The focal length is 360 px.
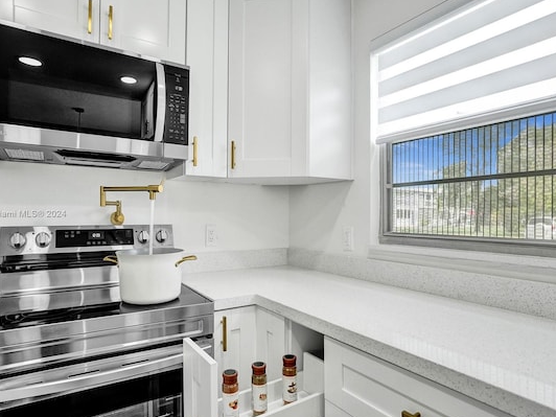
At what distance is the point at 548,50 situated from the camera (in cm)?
126

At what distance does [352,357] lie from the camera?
1.07m

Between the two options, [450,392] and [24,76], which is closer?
[450,392]

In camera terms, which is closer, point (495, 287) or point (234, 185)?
point (495, 287)

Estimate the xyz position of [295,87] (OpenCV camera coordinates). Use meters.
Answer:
(0.08, -0.59, 1.78)

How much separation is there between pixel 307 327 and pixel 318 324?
0.49 feet

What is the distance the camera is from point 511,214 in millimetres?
1397

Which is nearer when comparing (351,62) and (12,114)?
(12,114)

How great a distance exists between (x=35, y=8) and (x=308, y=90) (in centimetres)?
116

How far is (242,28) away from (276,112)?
1.54 ft

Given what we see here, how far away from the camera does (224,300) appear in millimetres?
1454

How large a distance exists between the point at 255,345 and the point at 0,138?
4.09 ft

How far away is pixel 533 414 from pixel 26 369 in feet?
4.25

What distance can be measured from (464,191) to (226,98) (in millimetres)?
1198

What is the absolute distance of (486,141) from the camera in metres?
1.47

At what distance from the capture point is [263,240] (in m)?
2.32

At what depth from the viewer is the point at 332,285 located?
1710mm

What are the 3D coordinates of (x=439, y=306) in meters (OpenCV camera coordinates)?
(0.59, 0.36, 1.35)

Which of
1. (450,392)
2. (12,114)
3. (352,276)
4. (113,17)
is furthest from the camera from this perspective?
(352,276)

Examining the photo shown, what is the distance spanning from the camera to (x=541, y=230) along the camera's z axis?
131 centimetres

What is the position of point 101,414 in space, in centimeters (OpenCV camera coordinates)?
(-58, 68, 116)

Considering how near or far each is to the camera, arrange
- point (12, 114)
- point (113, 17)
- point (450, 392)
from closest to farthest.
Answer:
point (450, 392) < point (12, 114) < point (113, 17)

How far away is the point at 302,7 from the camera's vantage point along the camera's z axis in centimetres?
178
